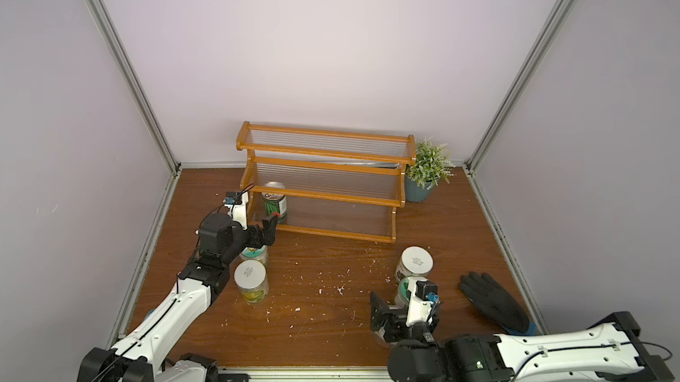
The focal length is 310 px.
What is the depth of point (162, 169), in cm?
122.8
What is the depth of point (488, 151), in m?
1.173
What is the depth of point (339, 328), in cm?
84.6
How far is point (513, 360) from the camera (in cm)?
47.5
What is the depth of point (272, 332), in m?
0.844
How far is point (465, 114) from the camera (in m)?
1.081
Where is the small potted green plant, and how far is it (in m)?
(433, 167), 0.981 m
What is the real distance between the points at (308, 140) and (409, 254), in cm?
42.6
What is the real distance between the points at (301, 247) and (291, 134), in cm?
35.6
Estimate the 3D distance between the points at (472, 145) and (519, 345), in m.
0.876
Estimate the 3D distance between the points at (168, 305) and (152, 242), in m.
0.623
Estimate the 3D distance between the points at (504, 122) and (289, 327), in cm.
96.2
